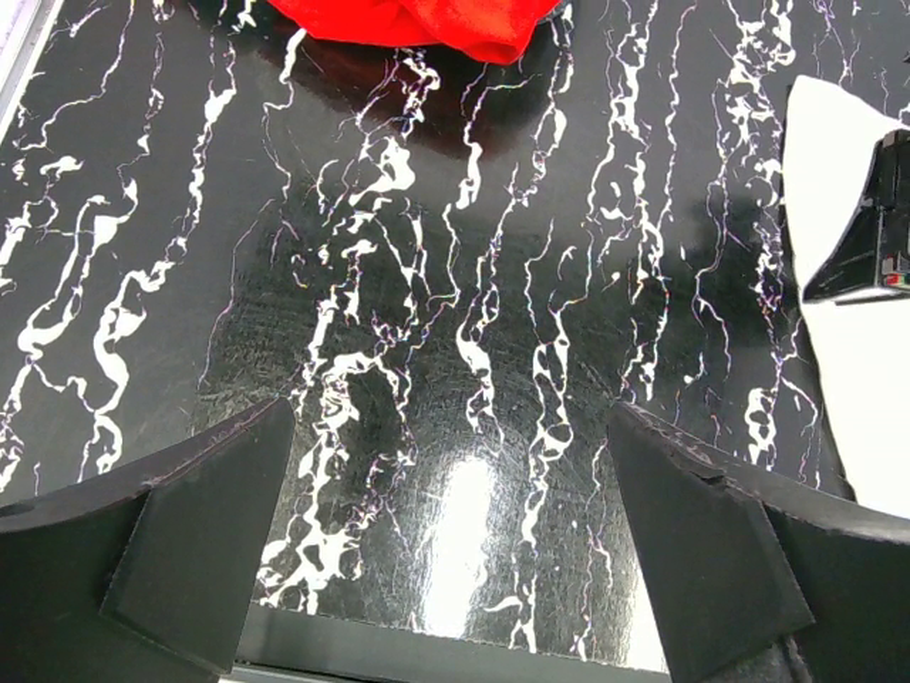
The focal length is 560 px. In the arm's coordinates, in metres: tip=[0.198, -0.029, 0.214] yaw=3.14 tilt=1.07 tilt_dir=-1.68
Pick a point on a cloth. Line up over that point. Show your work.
Cloth: pixel (491, 29)
Where the gripper would land: (393, 440)
Error right in the picture ≈ 0.046 m
Error up in the picture ≈ 0.239 m
Picture right, in the arm's axes = (cos(yaw), sin(yaw)) = (cos(3.14), sin(3.14)) = (-1.000, 0.002)
Picture up, in the arm's axes = (-sin(yaw), cos(yaw)) = (-0.002, -1.000)
Move = error right * picture right + error up * picture up = 0.046 * (-1.000, 0.002) + 0.239 * (-0.002, -1.000) = (-0.046, -0.239) m
Target = tip + move = (0.198, -0.029) + (-0.046, -0.239) = (0.152, -0.268) m
Distance to move = sqrt((-0.046)^2 + (-0.239)^2) = 0.243 m
Lined up before the move (within 0.02 m)? 0.243 >= 0.02, so no
